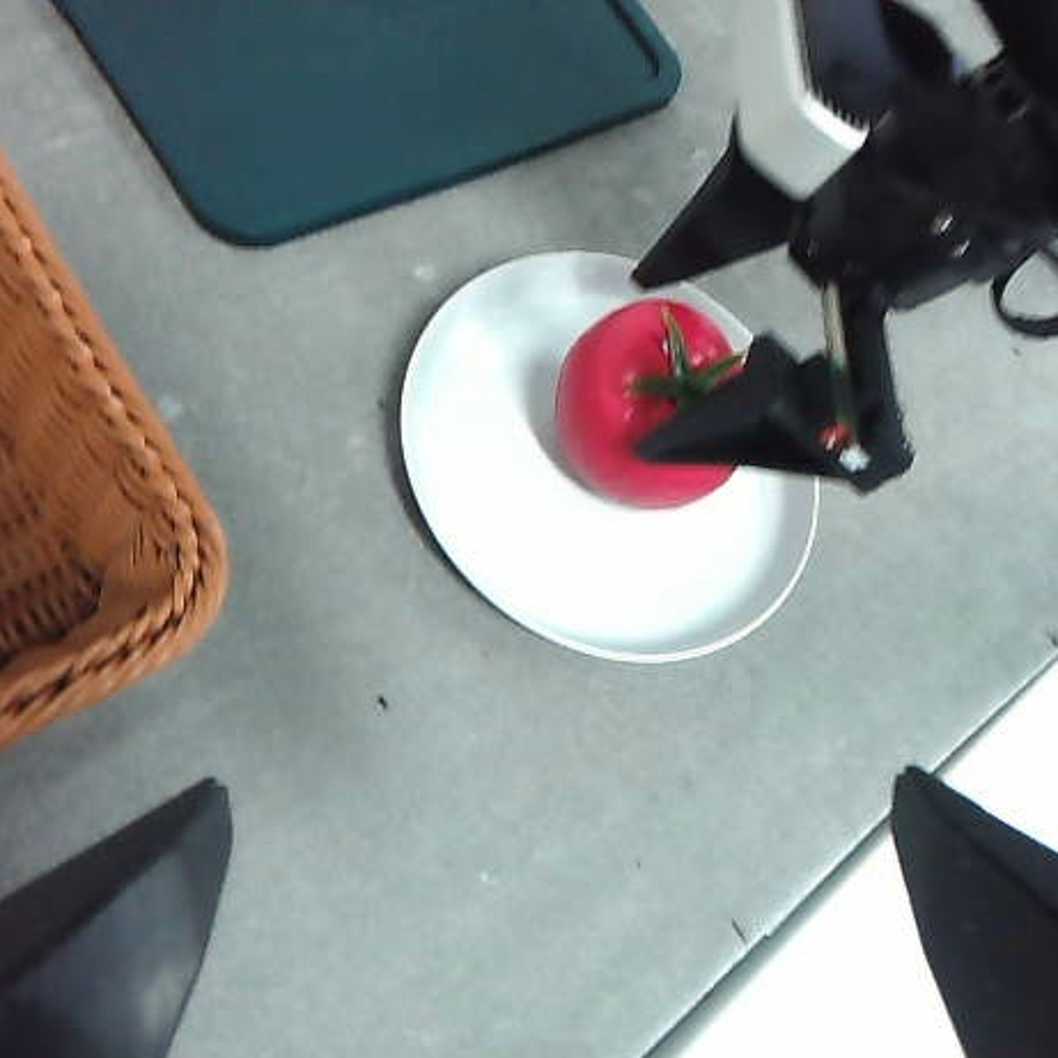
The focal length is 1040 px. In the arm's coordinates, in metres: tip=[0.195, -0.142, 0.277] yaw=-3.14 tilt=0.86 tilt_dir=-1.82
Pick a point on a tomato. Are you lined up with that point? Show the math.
Tomato: at (623, 389)
Going straight down, the gripper lands at: (351, 983)
Offset right in the image ~ 0.079 m
Offset up in the image ~ 0.209 m
Image right, in the arm's axes = (cos(yaw), sin(yaw)) = (cos(-3.14), sin(-3.14)) = (-1.000, -0.002)
Image up, in the arm's axes = (-sin(yaw), cos(yaw)) = (0.002, -1.000)
Move = offset right * image right + offset up * image up = 0.079 * (-1.000, -0.002) + 0.209 * (0.002, -1.000) = (-0.079, -0.209) m
Target = tip + move = (0.195, -0.142) + (-0.079, -0.209) = (0.116, -0.351) m
Length of the move = sqrt((-0.079)**2 + (-0.209)**2) = 0.223 m
Lined up (within 0.02 m)? 0.223 >= 0.02, so no
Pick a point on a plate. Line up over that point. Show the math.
Plate: at (623, 584)
Going straight down, the gripper lands at: (351, 983)
Offset right in the image ~ 0.097 m
Offset up in the image ~ 0.153 m
Image right, in the arm's axes = (cos(yaw), sin(yaw)) = (cos(-3.14), sin(-3.14)) = (-1.000, -0.002)
Image up, in the arm's axes = (-sin(yaw), cos(yaw)) = (0.002, -1.000)
Move = offset right * image right + offset up * image up = 0.097 * (-1.000, -0.002) + 0.153 * (0.002, -1.000) = (-0.097, -0.153) m
Target = tip + move = (0.195, -0.142) + (-0.097, -0.153) = (0.098, -0.295) m
Length of the move = sqrt((-0.097)**2 + (-0.153)**2) = 0.181 m
Lined up before moving (within 0.02 m)? 0.181 >= 0.02, so no
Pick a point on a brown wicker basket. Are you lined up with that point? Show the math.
Brown wicker basket: at (21, 556)
Going straight down, the gripper lands at: (351, 983)
Offset right in the image ~ -0.123 m
Offset up in the image ~ 0.129 m
Image right, in the arm's axes = (cos(yaw), sin(yaw)) = (cos(-3.14), sin(-3.14)) = (-1.000, -0.002)
Image up, in the arm's axes = (-sin(yaw), cos(yaw)) = (0.002, -1.000)
Move = offset right * image right + offset up * image up = -0.123 * (-1.000, -0.002) + 0.129 * (0.002, -1.000) = (0.123, -0.129) m
Target = tip + move = (0.195, -0.142) + (0.123, -0.129) = (0.318, -0.271) m
Length of the move = sqrt(0.123**2 + (-0.129)**2) = 0.178 m
Lined up (within 0.02 m)? 0.178 >= 0.02, so no
